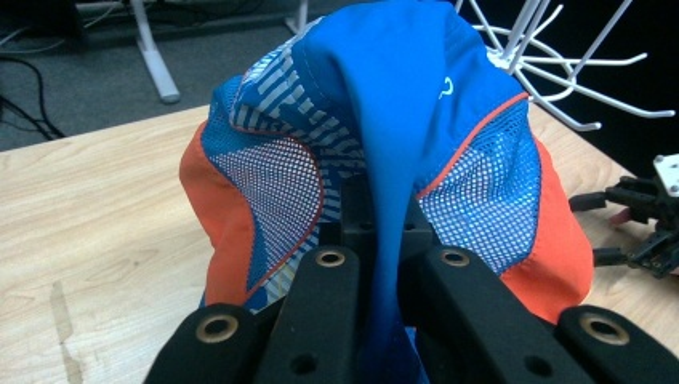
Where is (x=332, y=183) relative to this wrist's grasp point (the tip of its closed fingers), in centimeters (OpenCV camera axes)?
(-1.3, -0.9, 0.4)

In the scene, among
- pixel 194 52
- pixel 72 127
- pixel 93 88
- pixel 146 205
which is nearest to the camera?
pixel 146 205

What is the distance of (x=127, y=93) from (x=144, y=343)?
1369mm

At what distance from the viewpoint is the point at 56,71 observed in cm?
138.0

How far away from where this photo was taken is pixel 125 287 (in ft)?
1.004

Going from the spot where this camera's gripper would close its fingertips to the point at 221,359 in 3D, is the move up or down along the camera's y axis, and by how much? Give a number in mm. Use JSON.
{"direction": "down", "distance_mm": 19}

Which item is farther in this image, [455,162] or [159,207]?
[159,207]

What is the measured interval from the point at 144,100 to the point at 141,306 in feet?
4.238

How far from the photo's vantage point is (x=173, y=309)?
30.1 centimetres

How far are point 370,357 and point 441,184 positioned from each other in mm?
59

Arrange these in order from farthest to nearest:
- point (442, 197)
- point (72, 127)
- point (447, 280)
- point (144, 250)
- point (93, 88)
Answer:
point (93, 88)
point (72, 127)
point (144, 250)
point (442, 197)
point (447, 280)

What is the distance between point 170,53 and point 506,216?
179.6 centimetres

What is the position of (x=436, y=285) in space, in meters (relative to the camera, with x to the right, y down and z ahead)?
(0.020, 0.019, 0.069)

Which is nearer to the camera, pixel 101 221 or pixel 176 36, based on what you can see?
pixel 101 221

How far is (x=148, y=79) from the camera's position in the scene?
1.434 meters

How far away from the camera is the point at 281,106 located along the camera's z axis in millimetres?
108

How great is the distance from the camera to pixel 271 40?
178.7cm

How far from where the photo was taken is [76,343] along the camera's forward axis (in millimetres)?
273

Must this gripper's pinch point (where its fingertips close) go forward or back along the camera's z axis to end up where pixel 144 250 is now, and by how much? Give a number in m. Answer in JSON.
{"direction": "forward", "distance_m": 0.218}

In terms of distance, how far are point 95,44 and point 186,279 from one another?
1.697 meters

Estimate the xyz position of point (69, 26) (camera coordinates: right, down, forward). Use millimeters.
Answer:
(-1128, -695, 1447)

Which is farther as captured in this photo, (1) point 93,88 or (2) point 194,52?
(2) point 194,52

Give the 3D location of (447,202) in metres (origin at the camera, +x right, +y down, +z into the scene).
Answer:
(0.036, 0.004, 0.114)

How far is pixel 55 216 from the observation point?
33.7cm

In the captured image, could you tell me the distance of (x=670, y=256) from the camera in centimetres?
35.2

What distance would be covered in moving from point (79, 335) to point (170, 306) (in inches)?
2.69

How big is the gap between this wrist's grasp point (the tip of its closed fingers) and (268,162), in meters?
0.040
